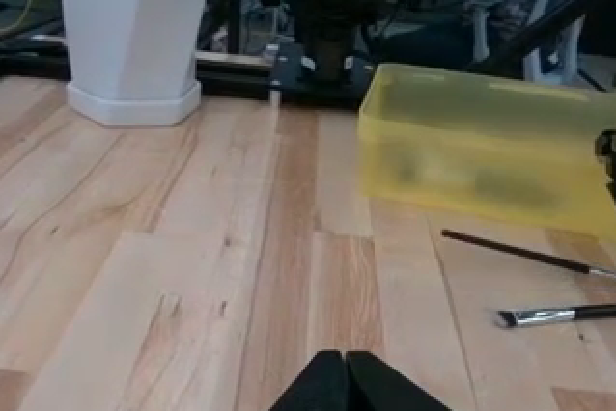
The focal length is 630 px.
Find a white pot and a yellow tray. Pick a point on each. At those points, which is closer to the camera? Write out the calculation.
White pot: pixel (132, 14), depth ≈ 54.1 cm
Yellow tray: pixel (476, 141), depth ≈ 49.1 cm
Depths: 49.1 < 54.1
Answer: yellow tray
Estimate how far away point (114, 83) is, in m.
0.58
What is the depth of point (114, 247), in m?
0.42
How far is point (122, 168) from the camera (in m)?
0.52
